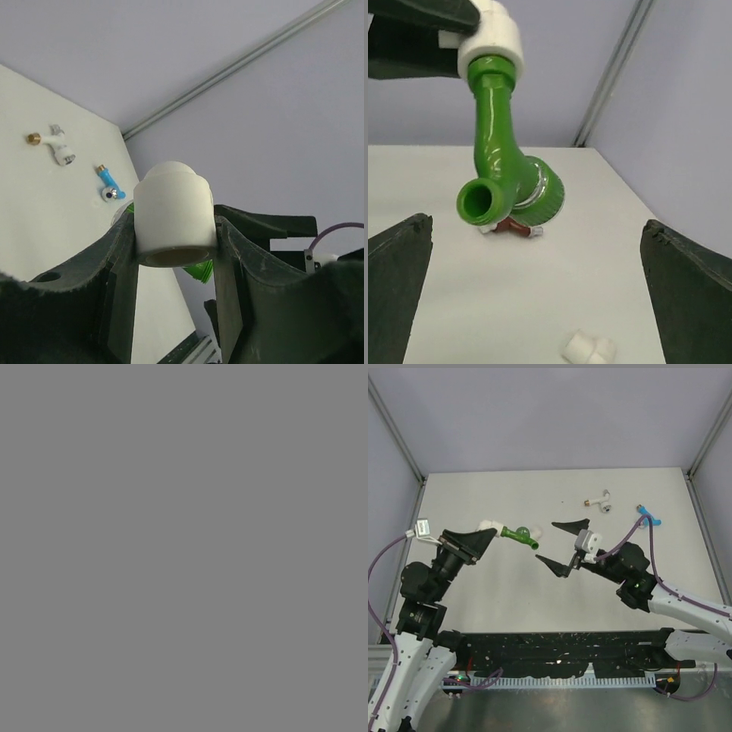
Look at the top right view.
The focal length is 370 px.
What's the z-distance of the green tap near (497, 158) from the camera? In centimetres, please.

17.6 centimetres

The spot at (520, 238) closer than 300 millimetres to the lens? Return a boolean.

False

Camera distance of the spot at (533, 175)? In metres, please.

0.199 metres

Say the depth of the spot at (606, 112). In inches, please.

35.6 inches

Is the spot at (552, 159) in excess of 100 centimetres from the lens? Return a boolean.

False

